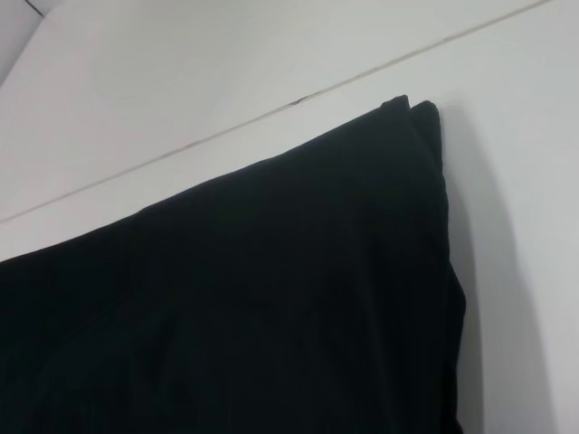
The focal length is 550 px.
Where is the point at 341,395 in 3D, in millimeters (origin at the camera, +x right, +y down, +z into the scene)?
(21, 79, 246)

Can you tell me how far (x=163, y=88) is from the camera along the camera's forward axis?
0.581 meters

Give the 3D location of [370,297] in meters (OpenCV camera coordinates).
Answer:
(0.036, 0.038, 0.262)

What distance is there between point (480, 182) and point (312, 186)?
0.328 feet

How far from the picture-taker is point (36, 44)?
103.5 cm

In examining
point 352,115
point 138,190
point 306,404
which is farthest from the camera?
point 138,190

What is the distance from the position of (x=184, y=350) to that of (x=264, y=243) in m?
0.078

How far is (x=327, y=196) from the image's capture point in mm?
322

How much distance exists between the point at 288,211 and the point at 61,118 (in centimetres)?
49.6

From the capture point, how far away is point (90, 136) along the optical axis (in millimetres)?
620

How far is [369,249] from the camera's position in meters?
0.279

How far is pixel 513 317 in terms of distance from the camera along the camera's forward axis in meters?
0.231

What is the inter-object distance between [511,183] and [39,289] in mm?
375

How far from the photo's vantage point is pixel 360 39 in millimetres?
417

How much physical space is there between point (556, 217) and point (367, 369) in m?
0.108

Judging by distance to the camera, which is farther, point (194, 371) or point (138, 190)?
point (138, 190)

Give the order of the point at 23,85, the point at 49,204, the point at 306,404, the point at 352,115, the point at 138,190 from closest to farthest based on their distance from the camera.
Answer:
the point at 306,404
the point at 352,115
the point at 138,190
the point at 49,204
the point at 23,85

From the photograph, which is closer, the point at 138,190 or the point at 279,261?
the point at 279,261

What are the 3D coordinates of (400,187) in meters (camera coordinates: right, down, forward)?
(0.056, -0.016, 0.291)

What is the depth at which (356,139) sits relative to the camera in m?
0.335

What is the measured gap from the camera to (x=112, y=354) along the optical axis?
35.3cm

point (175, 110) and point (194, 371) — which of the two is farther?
point (175, 110)

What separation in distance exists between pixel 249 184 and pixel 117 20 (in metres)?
0.579
